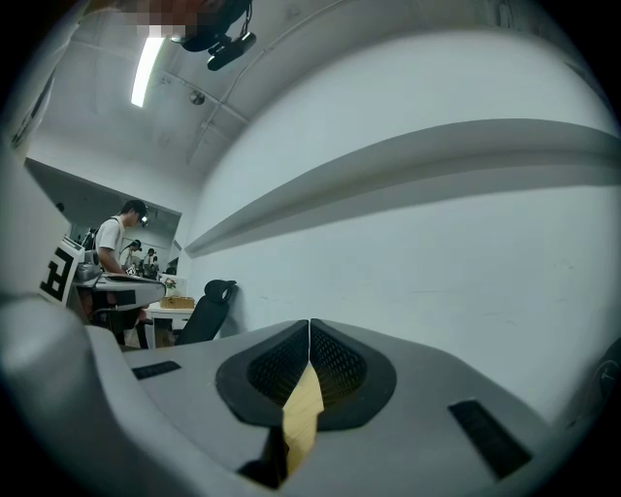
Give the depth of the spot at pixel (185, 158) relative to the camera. 2.318 m from the camera.
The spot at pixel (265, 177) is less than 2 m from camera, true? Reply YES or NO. YES
